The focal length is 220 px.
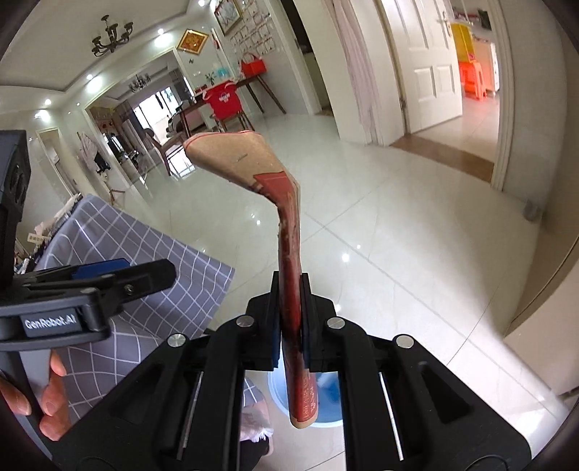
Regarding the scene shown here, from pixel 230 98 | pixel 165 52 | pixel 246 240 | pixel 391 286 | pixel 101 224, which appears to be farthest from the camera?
pixel 165 52

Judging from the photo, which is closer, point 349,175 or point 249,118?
point 349,175

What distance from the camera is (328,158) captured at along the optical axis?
152.9cm

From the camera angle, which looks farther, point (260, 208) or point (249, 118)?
point (249, 118)

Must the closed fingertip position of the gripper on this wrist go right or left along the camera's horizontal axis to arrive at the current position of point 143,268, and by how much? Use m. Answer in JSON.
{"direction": "left", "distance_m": 0.143}

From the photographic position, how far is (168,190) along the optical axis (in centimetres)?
228.9

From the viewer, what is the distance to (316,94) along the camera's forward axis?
2.388 m

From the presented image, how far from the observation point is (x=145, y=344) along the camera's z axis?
210 mm

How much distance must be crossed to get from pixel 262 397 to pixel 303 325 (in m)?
0.410

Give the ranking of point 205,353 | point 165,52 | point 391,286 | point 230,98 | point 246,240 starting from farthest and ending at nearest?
point 165,52, point 230,98, point 246,240, point 391,286, point 205,353

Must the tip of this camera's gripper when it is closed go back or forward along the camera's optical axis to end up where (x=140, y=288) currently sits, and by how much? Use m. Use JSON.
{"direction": "forward", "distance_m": 0.041}

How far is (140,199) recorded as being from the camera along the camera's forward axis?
2.561m

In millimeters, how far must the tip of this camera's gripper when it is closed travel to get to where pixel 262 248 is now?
965

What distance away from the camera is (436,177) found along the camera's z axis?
1023mm

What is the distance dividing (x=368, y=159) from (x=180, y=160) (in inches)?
113.06

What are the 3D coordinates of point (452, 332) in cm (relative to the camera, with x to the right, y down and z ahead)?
(50.9, 34.2, 50.3)

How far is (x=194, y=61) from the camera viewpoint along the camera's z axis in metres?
3.231

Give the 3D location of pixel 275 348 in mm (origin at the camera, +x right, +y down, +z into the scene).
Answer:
(-5, 46, 74)

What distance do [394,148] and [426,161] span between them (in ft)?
0.927

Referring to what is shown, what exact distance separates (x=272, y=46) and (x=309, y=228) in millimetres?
2440

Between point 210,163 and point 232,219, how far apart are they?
1.328 m

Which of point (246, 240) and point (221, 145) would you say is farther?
point (246, 240)

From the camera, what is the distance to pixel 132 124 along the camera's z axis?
3.687m

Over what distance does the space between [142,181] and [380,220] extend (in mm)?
3961

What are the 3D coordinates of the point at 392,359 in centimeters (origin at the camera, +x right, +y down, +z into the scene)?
(3.6, 4.8, 6.3)

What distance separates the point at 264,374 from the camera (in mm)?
615

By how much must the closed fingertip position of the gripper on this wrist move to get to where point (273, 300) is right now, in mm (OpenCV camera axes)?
(-8, -5, -40)
